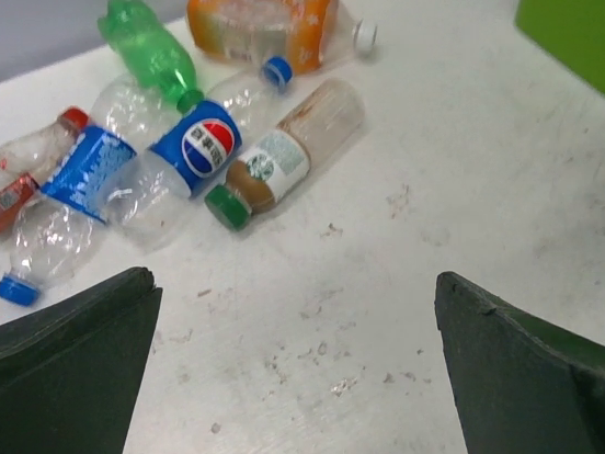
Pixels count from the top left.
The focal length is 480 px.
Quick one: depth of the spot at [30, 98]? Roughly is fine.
54 cm.
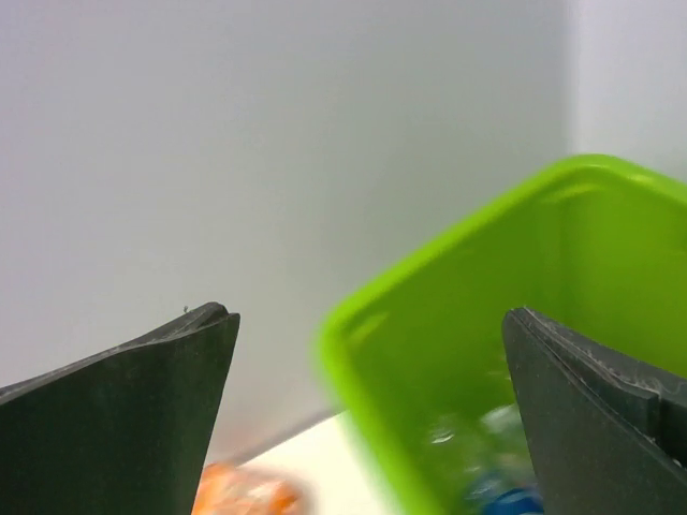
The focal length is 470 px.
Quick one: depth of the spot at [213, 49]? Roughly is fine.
38 cm.
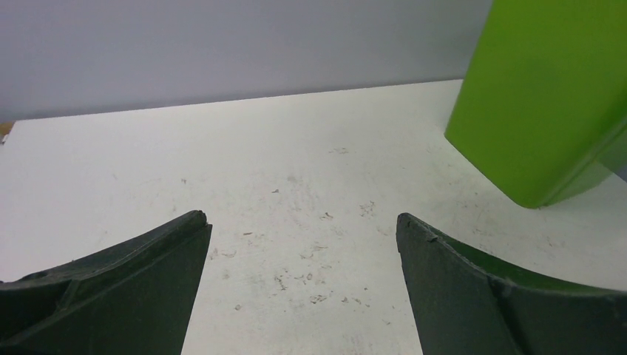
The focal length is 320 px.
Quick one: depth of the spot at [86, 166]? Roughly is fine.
54 cm.
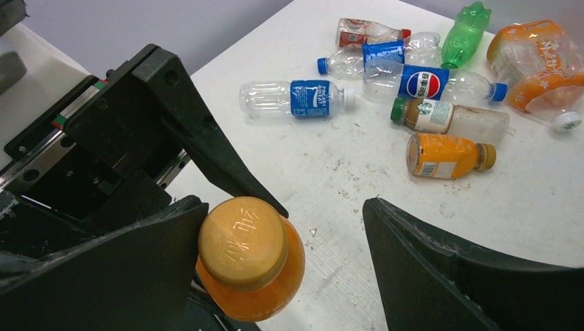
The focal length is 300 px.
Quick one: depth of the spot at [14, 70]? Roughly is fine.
12 cm.
